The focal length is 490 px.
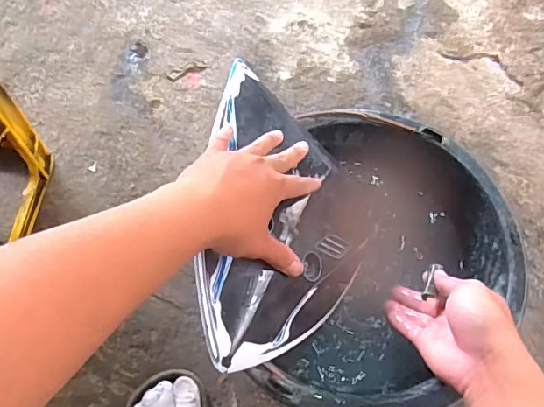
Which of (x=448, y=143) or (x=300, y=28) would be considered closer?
(x=448, y=143)

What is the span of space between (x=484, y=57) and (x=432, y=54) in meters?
0.100

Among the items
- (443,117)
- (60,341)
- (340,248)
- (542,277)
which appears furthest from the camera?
(443,117)

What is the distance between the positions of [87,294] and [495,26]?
98.2 centimetres

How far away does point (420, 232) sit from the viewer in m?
0.586

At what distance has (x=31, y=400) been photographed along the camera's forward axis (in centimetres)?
22.7

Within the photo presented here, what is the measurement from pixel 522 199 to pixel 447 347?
1.606 ft

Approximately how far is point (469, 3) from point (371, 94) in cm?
31.7

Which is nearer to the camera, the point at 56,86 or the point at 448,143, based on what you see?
the point at 448,143

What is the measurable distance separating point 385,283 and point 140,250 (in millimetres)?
360

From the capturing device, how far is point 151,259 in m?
0.301

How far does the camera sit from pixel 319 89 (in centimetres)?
90.2

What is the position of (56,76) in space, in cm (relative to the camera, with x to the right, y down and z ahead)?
(-39.9, -23.5, 91.7)

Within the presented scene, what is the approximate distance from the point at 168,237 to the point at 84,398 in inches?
18.64

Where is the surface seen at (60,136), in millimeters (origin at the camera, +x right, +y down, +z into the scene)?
(-368, -117, 859)

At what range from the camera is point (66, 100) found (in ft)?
2.935

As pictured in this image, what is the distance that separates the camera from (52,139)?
0.854m

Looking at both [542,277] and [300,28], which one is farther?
[300,28]

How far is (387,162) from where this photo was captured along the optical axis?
0.590m

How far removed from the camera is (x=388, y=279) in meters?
0.574

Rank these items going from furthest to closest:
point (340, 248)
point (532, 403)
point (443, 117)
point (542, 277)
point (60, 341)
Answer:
point (443, 117)
point (542, 277)
point (340, 248)
point (532, 403)
point (60, 341)

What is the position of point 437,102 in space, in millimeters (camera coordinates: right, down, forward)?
(302, -183, 893)

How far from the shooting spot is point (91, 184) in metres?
0.806
